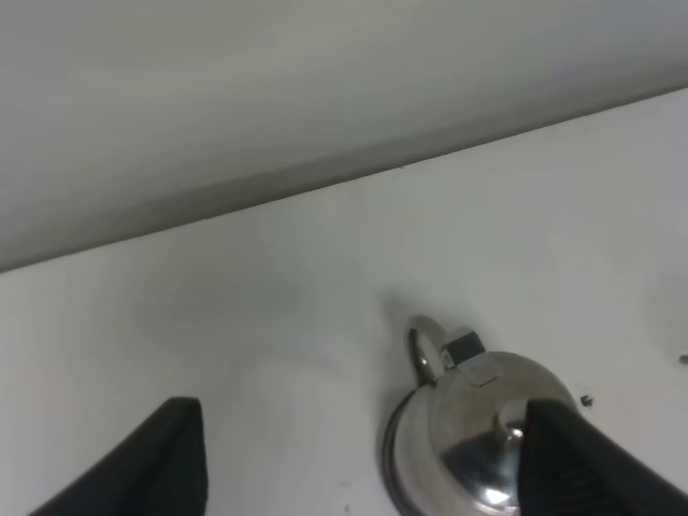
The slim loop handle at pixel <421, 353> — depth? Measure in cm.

39.2 centimeters

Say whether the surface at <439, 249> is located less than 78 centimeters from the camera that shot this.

Yes

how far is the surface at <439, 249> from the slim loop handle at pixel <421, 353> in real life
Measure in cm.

8.2 centimeters

